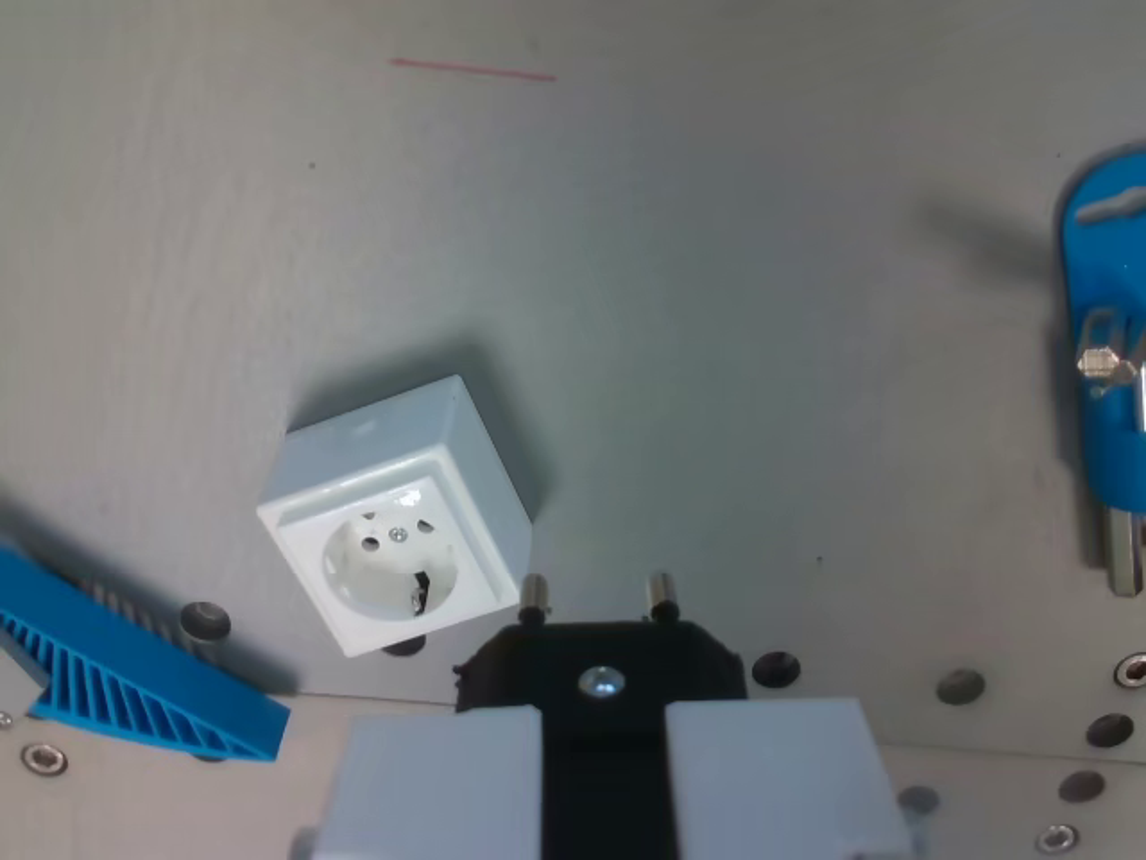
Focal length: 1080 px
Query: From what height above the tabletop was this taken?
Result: It's 30.3 centimetres up.
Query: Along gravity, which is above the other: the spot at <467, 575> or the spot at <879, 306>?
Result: The spot at <467, 575> is higher.
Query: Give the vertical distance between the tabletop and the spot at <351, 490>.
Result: It's 4.5 centimetres up.
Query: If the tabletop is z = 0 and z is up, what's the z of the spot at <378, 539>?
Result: Its height is 3.2 centimetres.
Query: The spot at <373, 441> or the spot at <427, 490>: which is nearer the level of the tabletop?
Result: The spot at <373, 441> is lower.
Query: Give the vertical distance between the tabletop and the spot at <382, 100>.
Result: Its height is 0.0 centimetres.
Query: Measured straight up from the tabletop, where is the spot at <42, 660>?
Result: Its height is 2.8 centimetres.
